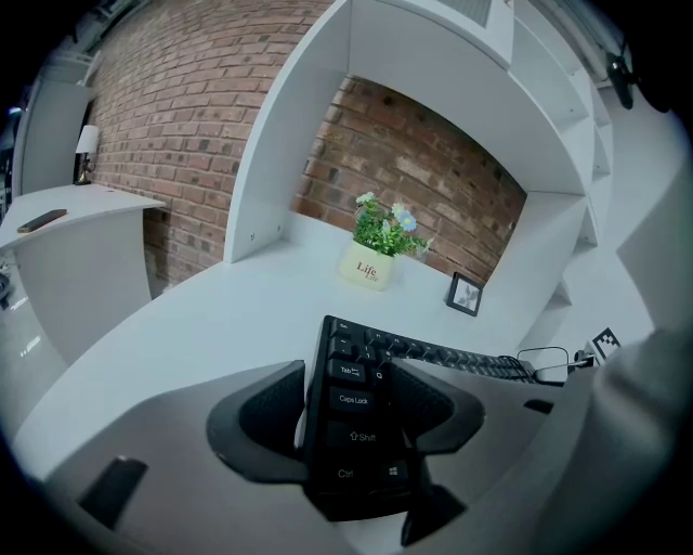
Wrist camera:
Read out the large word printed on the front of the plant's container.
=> Life
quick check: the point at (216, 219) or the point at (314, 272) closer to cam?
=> The point at (314, 272)
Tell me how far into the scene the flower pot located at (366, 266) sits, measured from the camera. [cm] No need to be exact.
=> 31 cm
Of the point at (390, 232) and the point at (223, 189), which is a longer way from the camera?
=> The point at (223, 189)
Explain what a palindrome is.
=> A palindrome is a word or phrase that reads the same forwards and backwards, such as "level".
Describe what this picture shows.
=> A gripper with black fingers is positioned around one end of a black keyboard on a white desk, with a potted flowering plant, a small framed picture and brick surfaces behind it.
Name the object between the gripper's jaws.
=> a black keyboard
